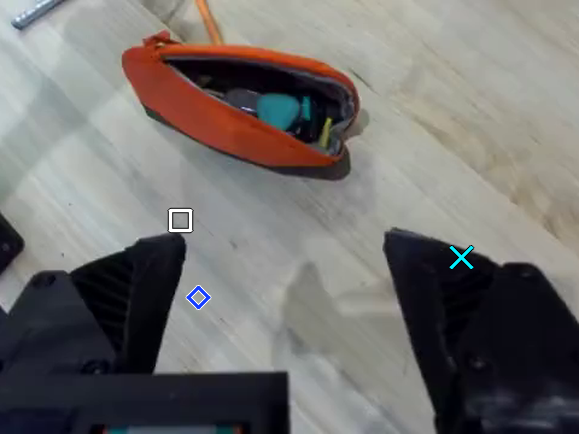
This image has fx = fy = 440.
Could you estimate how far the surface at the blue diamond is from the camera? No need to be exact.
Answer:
18 in or so.
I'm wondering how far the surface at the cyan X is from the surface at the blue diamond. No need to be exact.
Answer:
Roughly 13 in.
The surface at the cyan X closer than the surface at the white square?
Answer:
Yes
